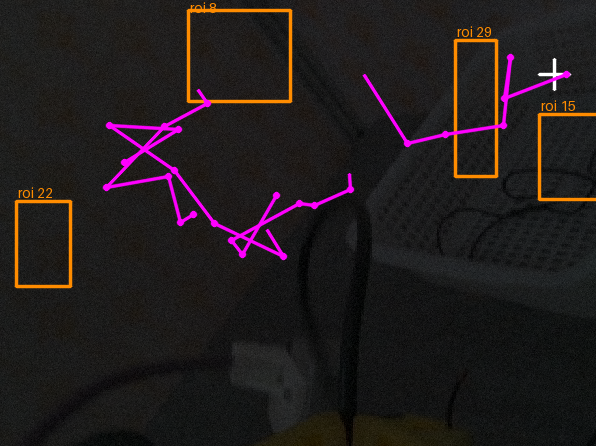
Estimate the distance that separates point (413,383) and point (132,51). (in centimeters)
Approximately 59 cm.
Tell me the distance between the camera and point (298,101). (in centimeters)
Approximately 93 cm.
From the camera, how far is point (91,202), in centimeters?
Approximately 76 cm.
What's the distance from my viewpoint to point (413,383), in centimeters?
Approximately 49 cm.
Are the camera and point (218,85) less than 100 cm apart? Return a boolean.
True
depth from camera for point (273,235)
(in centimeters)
Approximately 92 cm.
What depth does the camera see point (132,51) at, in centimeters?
Approximately 78 cm.
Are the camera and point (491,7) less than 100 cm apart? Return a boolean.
True
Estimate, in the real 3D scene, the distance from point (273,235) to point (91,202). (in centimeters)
Approximately 29 cm.
